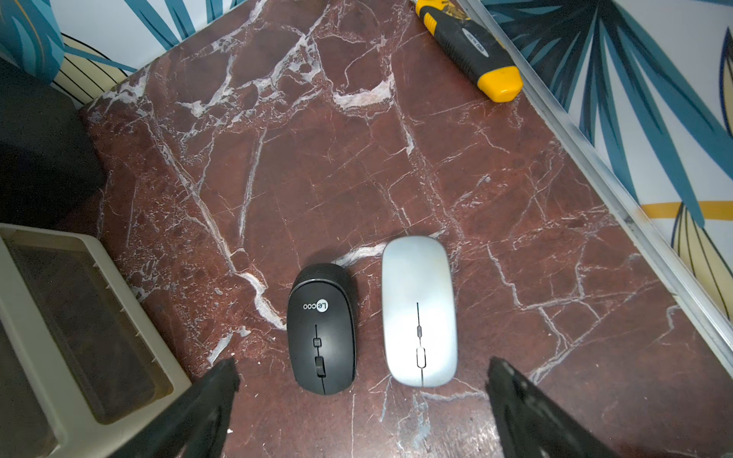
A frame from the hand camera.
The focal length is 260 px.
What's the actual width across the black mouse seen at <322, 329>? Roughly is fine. 57 mm
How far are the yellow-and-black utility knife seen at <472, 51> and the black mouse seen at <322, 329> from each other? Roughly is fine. 264 mm
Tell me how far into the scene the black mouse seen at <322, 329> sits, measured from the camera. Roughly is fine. 205 mm
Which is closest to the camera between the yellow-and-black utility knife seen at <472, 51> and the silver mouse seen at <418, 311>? the silver mouse
